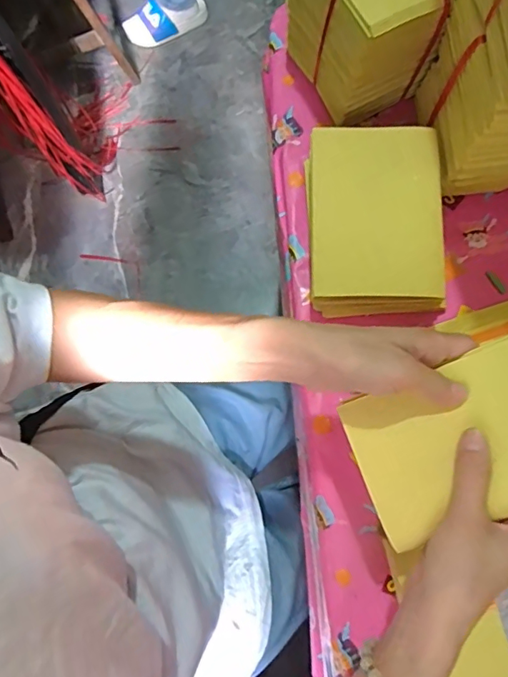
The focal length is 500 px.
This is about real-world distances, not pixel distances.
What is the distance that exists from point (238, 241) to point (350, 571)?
0.95m

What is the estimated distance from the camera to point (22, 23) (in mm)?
1410

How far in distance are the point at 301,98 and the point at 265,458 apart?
0.44m

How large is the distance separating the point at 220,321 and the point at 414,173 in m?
0.24

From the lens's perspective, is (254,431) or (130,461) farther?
(254,431)

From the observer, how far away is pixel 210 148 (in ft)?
4.38

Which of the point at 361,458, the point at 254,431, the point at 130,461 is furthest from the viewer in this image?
the point at 254,431

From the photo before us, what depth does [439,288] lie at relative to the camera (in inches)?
16.78

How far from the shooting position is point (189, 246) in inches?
50.43

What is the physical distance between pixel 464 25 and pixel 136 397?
0.49m

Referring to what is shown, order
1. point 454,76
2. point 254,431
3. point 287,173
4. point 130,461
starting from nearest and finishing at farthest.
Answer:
point 454,76, point 287,173, point 130,461, point 254,431

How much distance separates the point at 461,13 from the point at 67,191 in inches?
45.45

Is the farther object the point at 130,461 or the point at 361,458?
the point at 130,461

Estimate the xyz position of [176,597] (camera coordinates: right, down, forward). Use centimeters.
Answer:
(-7.0, 23.6, 47.0)

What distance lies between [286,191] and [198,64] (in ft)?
3.59

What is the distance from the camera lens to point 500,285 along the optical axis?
47.7cm

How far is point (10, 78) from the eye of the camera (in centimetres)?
90.5

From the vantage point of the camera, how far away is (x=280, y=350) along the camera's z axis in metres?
0.33

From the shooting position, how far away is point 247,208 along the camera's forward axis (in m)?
1.31

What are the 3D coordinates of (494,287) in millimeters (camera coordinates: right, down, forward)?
(237, -51, 478)

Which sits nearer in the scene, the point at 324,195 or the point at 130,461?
the point at 324,195

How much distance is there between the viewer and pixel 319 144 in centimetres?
45.0

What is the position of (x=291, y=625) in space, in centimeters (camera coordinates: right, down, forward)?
(4.4, 33.0, 58.5)
